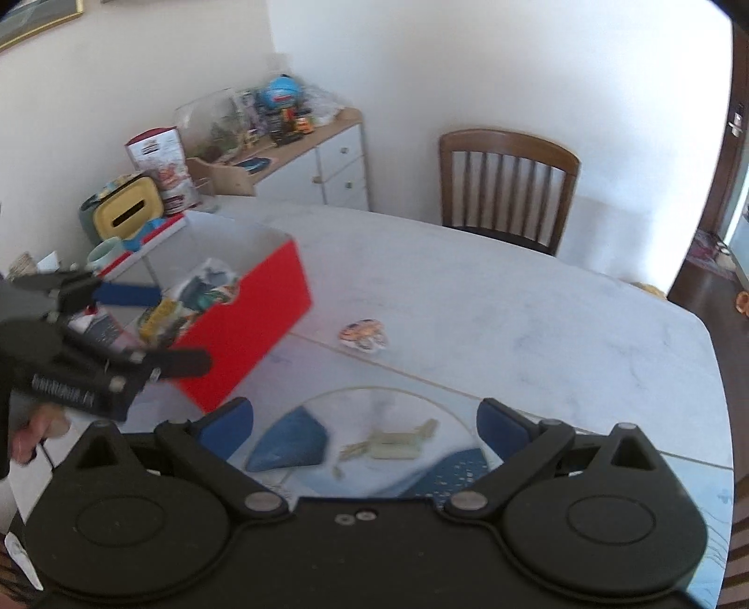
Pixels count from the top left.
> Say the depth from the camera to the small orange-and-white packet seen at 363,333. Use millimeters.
From the lens, the small orange-and-white packet seen at 363,333 is about 394mm away.
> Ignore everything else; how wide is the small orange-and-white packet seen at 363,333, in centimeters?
The physical width of the small orange-and-white packet seen at 363,333 comes out to 5.1cm.
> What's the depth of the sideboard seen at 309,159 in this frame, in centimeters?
From the viewpoint of this photo, the sideboard seen at 309,159 is 96.5cm away.
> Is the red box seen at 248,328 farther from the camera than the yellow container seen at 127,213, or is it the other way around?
Between the red box seen at 248,328 and the yellow container seen at 127,213, the greater distance from the camera belongs to the yellow container.
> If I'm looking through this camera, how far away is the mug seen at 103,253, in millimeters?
Measured from the camera, the mug seen at 103,253 is 579mm away.
